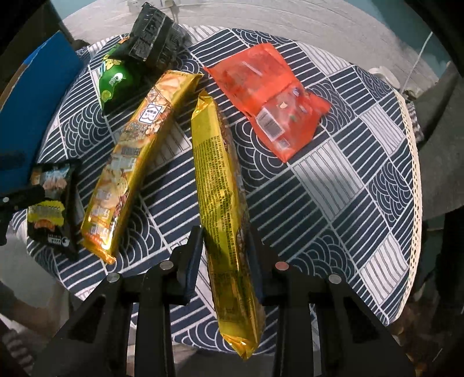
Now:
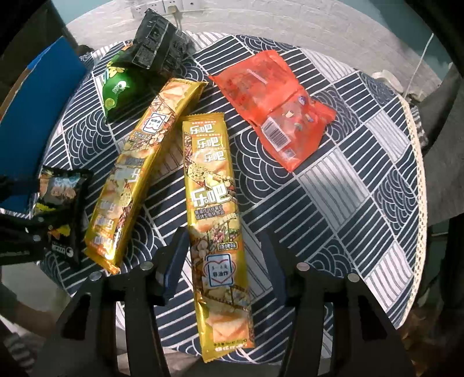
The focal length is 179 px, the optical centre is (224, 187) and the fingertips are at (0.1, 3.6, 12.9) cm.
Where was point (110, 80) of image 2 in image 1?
[106, 72]
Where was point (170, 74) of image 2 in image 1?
[166, 67]
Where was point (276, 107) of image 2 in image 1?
[270, 98]
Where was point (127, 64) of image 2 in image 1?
[123, 56]
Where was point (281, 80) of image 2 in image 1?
[276, 72]
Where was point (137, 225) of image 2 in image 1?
[133, 214]
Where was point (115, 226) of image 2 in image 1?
[112, 216]
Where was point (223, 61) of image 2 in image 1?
[219, 54]
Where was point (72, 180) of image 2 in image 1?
[62, 171]
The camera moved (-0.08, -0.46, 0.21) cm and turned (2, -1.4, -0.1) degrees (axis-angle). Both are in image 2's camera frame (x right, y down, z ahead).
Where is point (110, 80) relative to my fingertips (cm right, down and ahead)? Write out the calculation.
Same point in image 1: (106, 72)
Lens distortion: too large to triangulate
Estimated depth ≈ 14.0 cm
Right of the camera ≈ -12.5 cm
Down from the camera ≈ -11.7 cm
From the fingertips = (right, down, depth) - fingertips = (-12.5, -11.7, 14.0) - (0.1, 3.6, 12.9) = (-12.6, -15.3, 1.1) cm
Would the fingertips close on that exact spot? no
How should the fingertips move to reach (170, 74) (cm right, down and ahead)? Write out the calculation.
Same point in image 1: (166, 67)
Lens distortion: too large to triangulate
Estimated depth ≈ 17.7 cm
Right of the camera ≈ -6.5 cm
Down from the camera ≈ -13.5 cm
From the fingertips = (right, down, depth) - fingertips = (-6.5, -13.5, 17.7) - (0.1, 3.6, 12.9) = (-6.6, -17.1, 4.8) cm
Would the fingertips close on that exact spot? no
